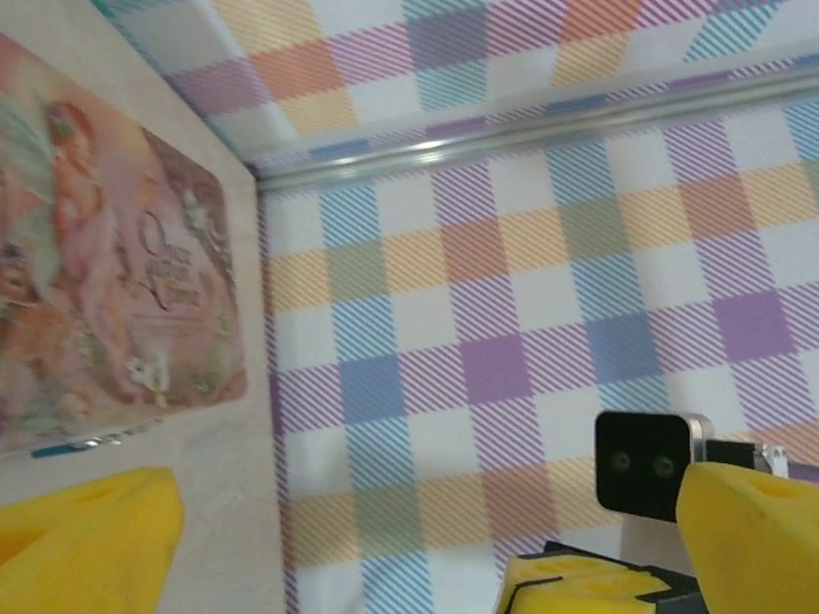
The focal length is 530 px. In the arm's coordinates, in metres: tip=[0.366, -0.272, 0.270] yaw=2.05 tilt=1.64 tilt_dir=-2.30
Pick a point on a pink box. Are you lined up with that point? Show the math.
Pink box: at (109, 278)
Going straight down, the gripper lands: left of the image
Offset right in the image ~ -0.059 m (as if seen from straight overhead; perspective puts the point's pixel right of the landing spot)
Offset up in the image ~ 0.181 m
Image right, in the arm's axes = (cos(yaw), sin(yaw)) = (cos(2.05), sin(2.05)) = (-0.461, 0.887)
Image up, in the arm's axes = (-sin(yaw), cos(yaw)) = (-0.887, -0.461)
Move = offset right * image right + offset up * image up = -0.059 * (-0.461, 0.887) + 0.181 * (-0.887, -0.461) = (-0.133, -0.136) m
Goal = tip + move = (0.366, -0.272) + (-0.133, -0.136) = (0.233, -0.408) m
Length of the move = sqrt((-0.133)**2 + (-0.136)**2) = 0.190 m
Lined up (within 0.02 m)? 0.190 >= 0.02, so no
